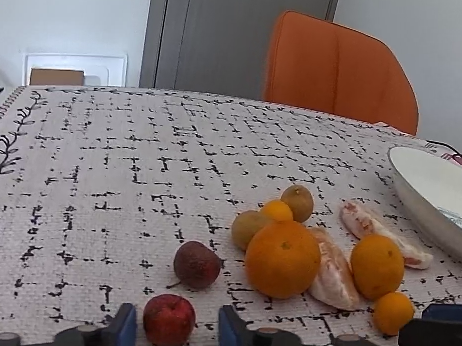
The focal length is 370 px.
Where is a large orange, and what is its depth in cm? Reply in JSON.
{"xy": [283, 256], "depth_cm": 18.2}
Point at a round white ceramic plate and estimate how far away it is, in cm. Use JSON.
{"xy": [461, 214], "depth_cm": 32.7}
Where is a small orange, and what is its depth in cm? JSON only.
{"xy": [394, 310], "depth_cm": 17.6}
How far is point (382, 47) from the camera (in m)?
0.79
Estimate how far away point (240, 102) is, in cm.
48.4
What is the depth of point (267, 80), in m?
0.69
